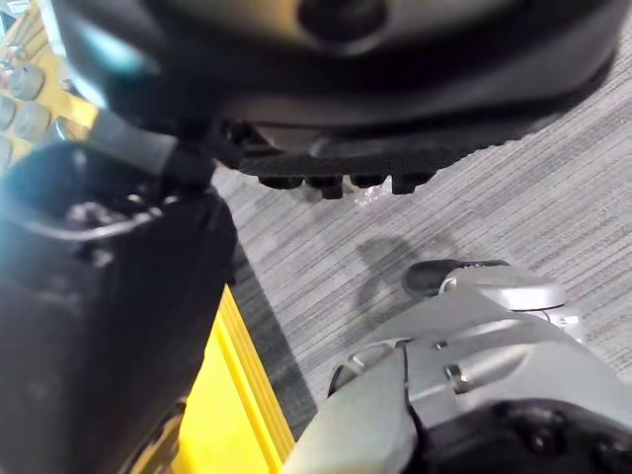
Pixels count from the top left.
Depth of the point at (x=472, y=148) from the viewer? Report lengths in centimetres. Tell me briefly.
Estimated at 6.9 cm.
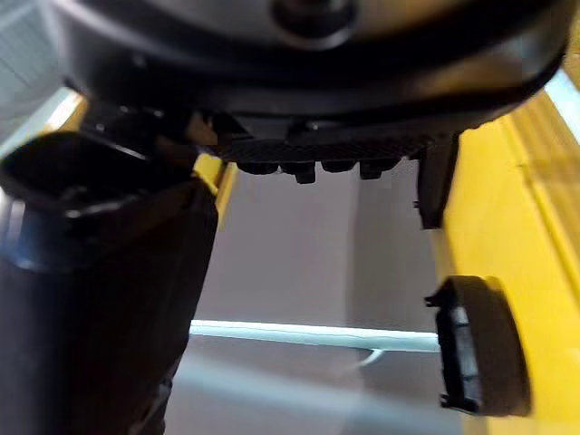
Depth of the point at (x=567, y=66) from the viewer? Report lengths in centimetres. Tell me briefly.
Estimated at 21.5 cm.
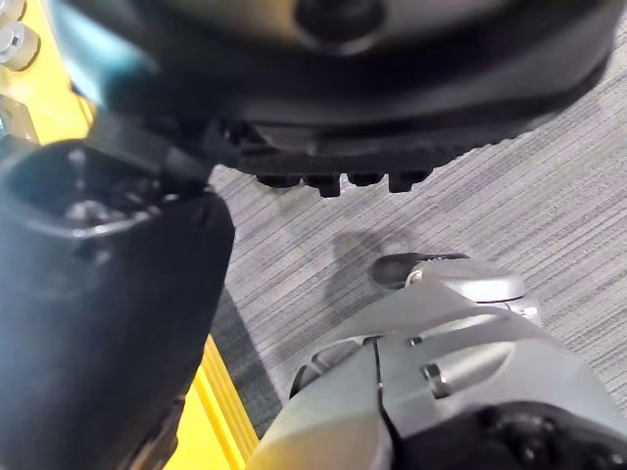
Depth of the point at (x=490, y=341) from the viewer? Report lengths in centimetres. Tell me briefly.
Estimated at 12.4 cm.
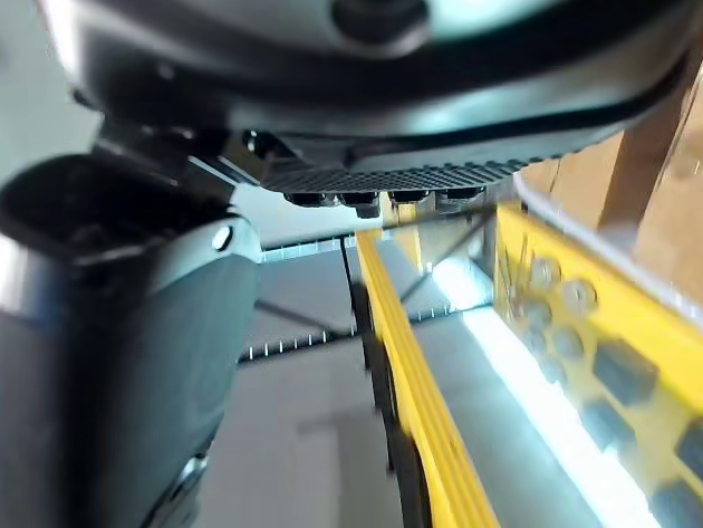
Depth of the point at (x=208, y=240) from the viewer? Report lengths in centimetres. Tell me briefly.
Estimated at 6.2 cm.
